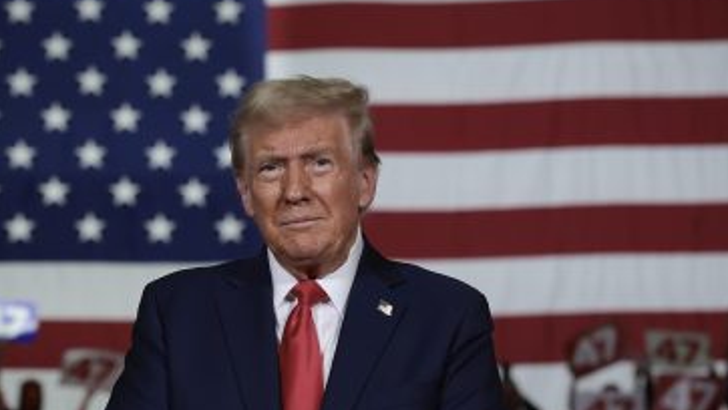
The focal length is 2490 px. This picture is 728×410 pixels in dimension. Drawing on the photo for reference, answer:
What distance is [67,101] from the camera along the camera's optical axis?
13.7 metres

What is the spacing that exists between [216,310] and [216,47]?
36.7 feet

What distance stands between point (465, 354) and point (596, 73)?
10.8 meters

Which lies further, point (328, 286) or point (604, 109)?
point (604, 109)

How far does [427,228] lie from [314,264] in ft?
34.9

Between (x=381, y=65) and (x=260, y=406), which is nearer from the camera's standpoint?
(x=260, y=406)

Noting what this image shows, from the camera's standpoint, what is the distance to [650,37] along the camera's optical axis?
13262mm

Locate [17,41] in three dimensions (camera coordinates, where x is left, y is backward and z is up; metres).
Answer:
(1.90, -13.65, 0.90)

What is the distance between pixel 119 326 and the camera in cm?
1343

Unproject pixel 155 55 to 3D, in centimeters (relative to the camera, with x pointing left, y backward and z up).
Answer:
(114, -1365, 82)

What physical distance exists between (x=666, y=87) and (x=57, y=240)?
3395mm

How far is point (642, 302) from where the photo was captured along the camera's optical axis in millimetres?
13076

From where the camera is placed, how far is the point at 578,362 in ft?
39.2

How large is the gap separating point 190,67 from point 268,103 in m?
11.2

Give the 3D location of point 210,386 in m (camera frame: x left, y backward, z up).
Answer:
(0.15, -2.49, -0.18)

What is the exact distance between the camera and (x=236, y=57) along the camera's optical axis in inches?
537

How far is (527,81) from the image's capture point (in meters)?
13.3

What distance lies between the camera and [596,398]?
11.0m

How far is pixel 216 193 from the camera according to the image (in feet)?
44.2

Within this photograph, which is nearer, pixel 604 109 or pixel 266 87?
pixel 266 87

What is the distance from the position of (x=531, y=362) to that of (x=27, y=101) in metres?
3.12
